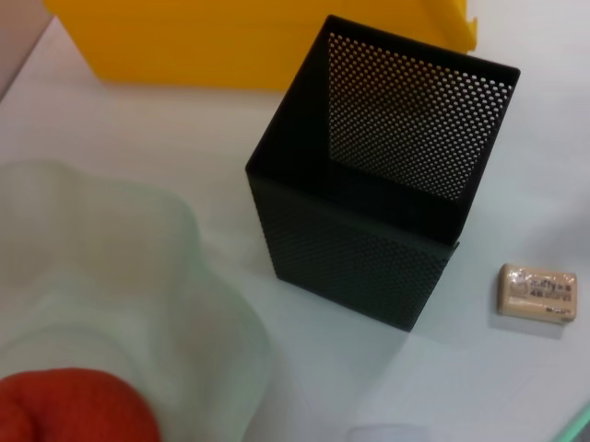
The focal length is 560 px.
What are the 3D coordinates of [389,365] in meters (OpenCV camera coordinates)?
(0.047, 0.067, 0.267)

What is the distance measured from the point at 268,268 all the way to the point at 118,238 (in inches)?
3.01

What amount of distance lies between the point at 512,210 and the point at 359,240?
0.13m

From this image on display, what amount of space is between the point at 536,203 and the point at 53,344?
25.6cm

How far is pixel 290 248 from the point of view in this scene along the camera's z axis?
236 millimetres

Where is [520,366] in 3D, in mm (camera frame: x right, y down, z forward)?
(107, 66, 262)

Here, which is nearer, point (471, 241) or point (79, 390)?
point (79, 390)

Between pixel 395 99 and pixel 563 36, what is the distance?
16.6cm

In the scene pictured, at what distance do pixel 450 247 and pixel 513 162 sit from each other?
6.16 inches

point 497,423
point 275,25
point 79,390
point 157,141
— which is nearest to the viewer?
point 79,390

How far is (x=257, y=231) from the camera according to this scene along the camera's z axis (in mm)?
302

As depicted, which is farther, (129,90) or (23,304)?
(129,90)

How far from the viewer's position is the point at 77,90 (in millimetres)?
352

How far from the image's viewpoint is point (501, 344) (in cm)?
26.7

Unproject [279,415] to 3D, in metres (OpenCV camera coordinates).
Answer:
(-0.004, 0.089, 0.262)

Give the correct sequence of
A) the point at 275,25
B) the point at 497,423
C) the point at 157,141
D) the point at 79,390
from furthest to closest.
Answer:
the point at 157,141, the point at 275,25, the point at 497,423, the point at 79,390

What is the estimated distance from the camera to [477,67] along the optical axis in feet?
0.67

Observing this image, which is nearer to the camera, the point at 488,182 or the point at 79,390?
the point at 79,390

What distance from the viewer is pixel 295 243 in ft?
0.75

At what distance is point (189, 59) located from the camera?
1.039ft

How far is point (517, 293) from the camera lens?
0.26 m

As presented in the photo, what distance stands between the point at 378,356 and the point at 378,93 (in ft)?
0.40

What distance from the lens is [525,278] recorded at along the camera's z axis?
10.48 inches
